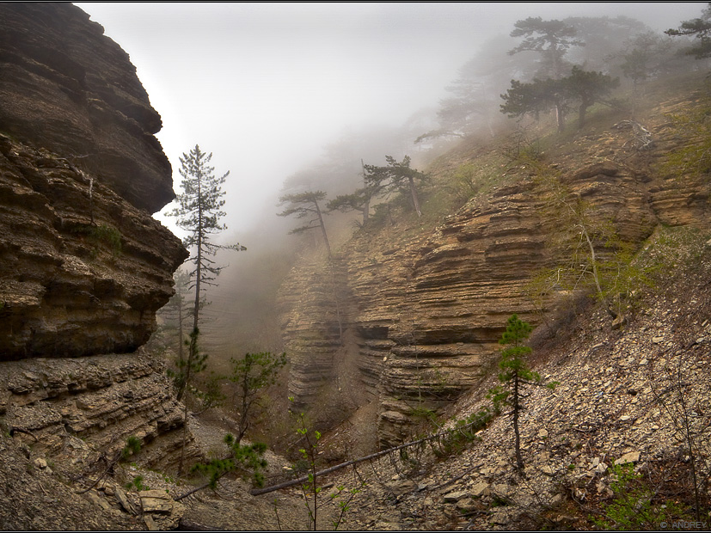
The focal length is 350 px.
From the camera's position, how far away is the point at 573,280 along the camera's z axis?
51.7 feet

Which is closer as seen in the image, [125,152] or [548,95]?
[125,152]

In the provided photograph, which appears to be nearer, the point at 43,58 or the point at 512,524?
the point at 512,524

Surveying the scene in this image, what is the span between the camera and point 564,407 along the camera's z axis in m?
9.97

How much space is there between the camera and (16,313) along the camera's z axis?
906cm

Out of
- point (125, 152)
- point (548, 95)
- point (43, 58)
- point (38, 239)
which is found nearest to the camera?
point (38, 239)

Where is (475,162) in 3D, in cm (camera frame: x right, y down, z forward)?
(1113, -965, 3180)

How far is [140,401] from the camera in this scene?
467 inches

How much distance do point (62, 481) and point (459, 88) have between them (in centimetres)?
5839

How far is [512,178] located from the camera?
21.9 metres

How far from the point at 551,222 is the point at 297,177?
152 feet

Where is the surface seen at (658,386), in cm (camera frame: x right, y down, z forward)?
(757, 299, 855)

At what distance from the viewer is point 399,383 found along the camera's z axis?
19.1 m

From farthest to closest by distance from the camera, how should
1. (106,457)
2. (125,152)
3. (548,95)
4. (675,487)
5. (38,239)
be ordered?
(548,95) → (125,152) → (38,239) → (106,457) → (675,487)

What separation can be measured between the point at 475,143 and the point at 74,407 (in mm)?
40611

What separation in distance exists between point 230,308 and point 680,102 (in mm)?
43781

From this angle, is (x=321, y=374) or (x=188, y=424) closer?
(x=188, y=424)

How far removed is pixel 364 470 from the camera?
46.6 feet

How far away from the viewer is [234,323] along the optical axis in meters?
39.6

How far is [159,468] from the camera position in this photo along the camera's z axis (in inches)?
445

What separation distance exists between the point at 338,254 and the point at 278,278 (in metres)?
11.7

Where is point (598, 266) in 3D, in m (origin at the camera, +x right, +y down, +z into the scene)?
(10.33, -0.03, 14.57)

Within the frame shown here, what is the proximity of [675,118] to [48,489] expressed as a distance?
85.6 ft
